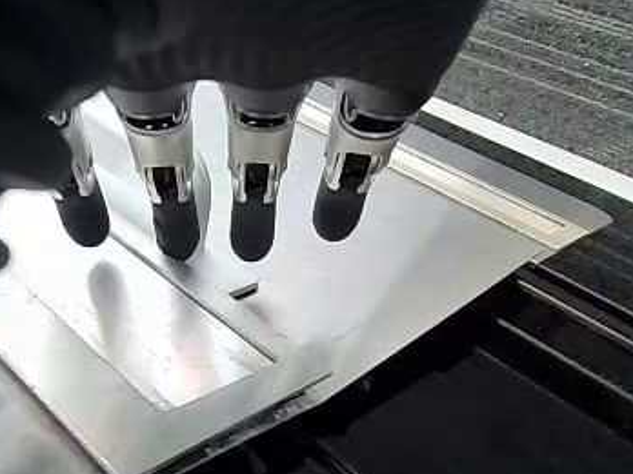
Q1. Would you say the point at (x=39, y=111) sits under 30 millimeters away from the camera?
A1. No

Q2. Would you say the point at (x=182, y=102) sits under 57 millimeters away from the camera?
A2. No

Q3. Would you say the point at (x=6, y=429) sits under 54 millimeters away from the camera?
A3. No

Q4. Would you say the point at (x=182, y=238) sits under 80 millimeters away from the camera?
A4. No

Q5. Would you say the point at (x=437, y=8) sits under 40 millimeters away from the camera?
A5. No

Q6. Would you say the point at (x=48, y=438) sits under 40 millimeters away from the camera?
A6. No

